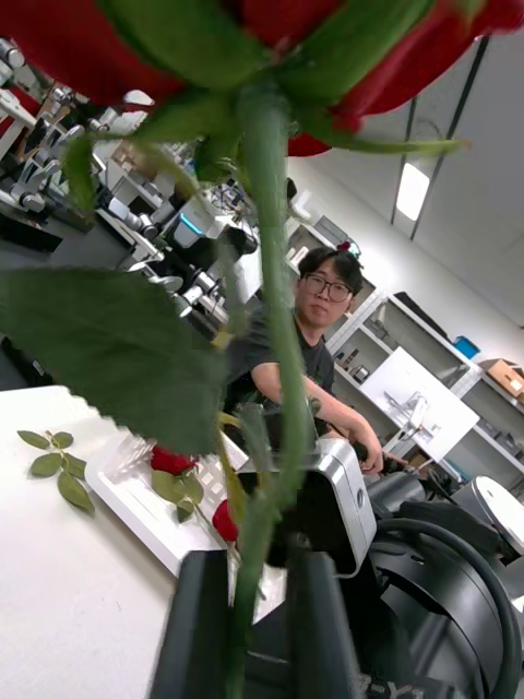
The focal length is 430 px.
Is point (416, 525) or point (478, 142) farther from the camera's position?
point (478, 142)

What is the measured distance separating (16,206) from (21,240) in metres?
0.321

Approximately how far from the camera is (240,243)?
2074 mm

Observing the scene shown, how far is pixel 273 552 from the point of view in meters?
0.155

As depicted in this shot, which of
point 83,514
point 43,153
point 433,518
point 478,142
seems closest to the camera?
point 433,518

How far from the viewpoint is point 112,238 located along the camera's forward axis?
19.645 feet

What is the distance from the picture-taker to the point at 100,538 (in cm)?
55.1

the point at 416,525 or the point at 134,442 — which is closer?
the point at 416,525

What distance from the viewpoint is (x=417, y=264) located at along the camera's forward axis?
219.63 inches

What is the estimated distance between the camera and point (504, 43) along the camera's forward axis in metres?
2.265

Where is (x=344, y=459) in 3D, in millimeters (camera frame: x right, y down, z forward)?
(29, 38, 148)

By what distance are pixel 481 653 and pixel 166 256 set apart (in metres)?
2.201

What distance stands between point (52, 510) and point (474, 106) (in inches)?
132.70

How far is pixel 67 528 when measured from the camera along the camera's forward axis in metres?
0.528

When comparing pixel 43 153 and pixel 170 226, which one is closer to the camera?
pixel 170 226

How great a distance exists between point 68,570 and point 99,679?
0.117 meters

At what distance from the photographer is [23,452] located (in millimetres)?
576

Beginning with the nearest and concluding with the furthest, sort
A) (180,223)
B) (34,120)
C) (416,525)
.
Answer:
(416,525) < (180,223) < (34,120)

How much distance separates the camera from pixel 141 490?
67.4 cm

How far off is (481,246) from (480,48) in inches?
89.61

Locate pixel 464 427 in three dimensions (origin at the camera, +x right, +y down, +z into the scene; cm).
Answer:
(138.1, 52.6, 287.3)

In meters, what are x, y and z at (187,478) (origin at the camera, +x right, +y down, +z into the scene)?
(-0.125, 0.223, 0.739)

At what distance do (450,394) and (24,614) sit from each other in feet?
9.547
